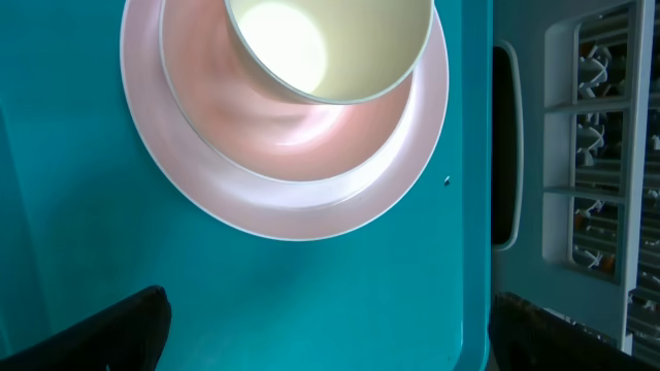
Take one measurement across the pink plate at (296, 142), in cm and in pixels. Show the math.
Real size: about 11.0 cm
Edges: (161, 55), (382, 145)
Apparent size = sqrt((382 - 161)^2 + (145 - 55)^2) = 239 px
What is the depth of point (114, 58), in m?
0.170
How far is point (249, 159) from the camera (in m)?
0.186
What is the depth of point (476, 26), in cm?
23.9
